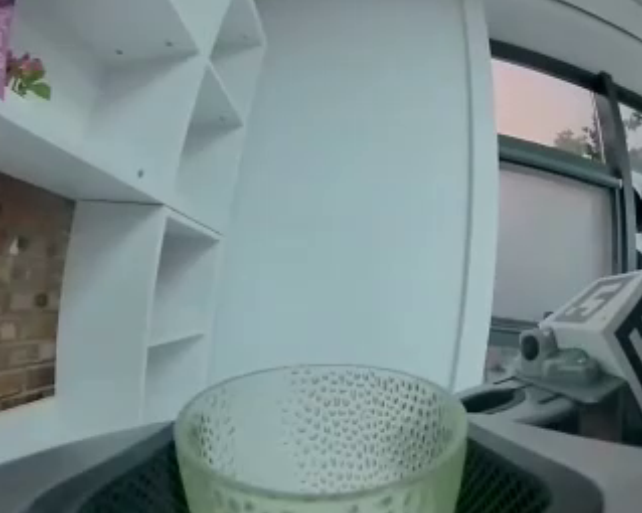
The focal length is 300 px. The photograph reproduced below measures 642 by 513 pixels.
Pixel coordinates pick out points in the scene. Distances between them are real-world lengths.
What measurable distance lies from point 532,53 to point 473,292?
1518mm

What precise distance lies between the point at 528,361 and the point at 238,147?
2.647ft

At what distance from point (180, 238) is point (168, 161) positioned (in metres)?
0.303

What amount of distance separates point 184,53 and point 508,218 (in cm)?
132.0

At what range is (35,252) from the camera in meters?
0.494

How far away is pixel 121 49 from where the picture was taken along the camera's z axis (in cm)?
49.4

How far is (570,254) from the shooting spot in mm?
1201

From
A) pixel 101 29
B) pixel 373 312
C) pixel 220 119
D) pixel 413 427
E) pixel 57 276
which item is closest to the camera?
pixel 413 427

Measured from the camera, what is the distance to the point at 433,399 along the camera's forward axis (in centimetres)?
8.4

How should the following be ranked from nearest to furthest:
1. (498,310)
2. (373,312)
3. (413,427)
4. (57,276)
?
(413,427) < (57,276) < (373,312) < (498,310)

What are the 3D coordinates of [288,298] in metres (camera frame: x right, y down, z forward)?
(-0.096, 0.126, 0.894)

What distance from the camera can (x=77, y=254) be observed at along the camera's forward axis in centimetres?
49.9

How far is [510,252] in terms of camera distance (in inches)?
47.43

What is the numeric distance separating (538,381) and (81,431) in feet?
2.415

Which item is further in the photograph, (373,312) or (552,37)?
(552,37)

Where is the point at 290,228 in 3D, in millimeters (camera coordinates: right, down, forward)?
(-92, -87, 923)

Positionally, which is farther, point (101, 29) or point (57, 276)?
point (57, 276)

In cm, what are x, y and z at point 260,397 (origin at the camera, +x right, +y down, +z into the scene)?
(-2.0, 4.7, 9.3)

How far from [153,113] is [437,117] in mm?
890

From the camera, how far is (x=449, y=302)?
904mm

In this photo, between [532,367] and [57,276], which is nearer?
[532,367]

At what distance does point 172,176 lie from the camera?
0.512m

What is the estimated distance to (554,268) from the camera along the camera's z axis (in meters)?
1.195
